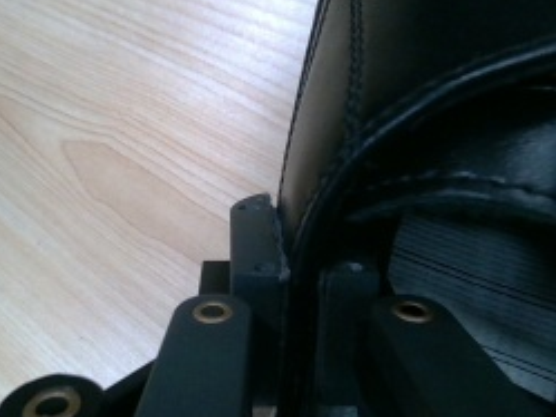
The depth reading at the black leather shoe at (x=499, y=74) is 70 mm.
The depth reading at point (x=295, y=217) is 89 mm.
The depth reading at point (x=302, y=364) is 88 mm.
